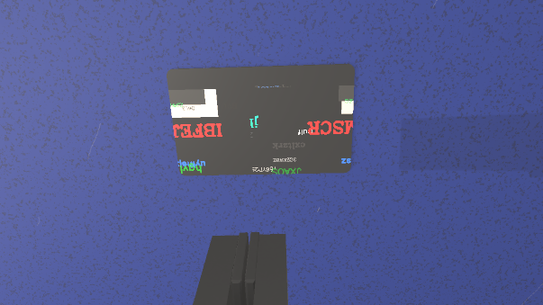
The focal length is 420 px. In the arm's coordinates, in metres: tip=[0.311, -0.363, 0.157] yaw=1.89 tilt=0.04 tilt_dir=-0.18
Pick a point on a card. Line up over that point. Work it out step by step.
Card: pixel (263, 119)
Where the gripper would land: (267, 140)
Offset right in the picture ≈ -0.002 m
Offset up in the picture ≈ 0.011 m
Picture right, in the arm's axes = (cos(yaw), sin(yaw)) = (cos(1.89), sin(1.89)) = (-0.314, 0.949)
Picture up, in the arm's axes = (-sin(yaw), cos(yaw)) = (-0.949, -0.314)
Move = offset right × picture right + offset up × picture up = -0.002 × (-0.314, 0.949) + 0.011 × (-0.949, -0.314) = (-0.010, -0.005) m
Target = tip + move = (0.311, -0.363) + (-0.010, -0.005) = (0.301, -0.368) m
Length of the move = √((-0.010)² + (-0.005)²) = 0.011 m
Lined up already (within 0.02 m)? 0.011 < 0.02, so yes
